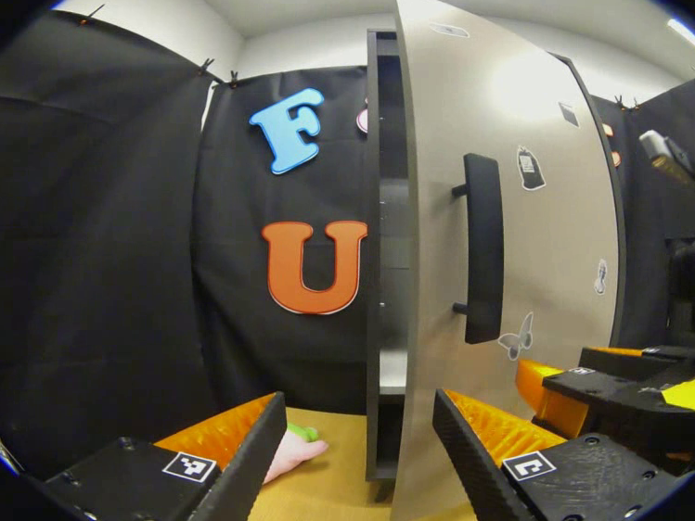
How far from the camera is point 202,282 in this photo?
85.6 centimetres

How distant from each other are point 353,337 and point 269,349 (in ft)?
0.869

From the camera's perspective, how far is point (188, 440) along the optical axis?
85 millimetres

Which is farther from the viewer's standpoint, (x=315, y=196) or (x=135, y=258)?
(x=315, y=196)

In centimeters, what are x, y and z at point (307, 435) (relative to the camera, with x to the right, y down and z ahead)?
(-9.1, 41.8, 52.2)

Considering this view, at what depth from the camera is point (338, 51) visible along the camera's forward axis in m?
0.907

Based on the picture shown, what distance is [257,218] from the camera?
34.13 inches

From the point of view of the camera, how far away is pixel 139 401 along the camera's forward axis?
23.29 inches

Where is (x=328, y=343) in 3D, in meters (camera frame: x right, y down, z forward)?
(-0.054, 0.264, 0.801)

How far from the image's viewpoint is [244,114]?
895 millimetres

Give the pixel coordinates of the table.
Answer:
(341, 495)

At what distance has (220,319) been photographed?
858mm

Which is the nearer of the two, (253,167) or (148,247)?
(148,247)

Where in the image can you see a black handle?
[482, 248]

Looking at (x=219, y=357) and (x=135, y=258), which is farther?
(x=219, y=357)

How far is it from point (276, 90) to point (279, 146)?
285 mm

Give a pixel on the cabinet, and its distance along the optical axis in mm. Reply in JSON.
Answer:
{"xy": [380, 209], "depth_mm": 329}

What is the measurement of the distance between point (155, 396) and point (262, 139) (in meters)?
0.970

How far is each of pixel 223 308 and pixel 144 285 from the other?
26.4cm

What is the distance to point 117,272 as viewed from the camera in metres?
0.600
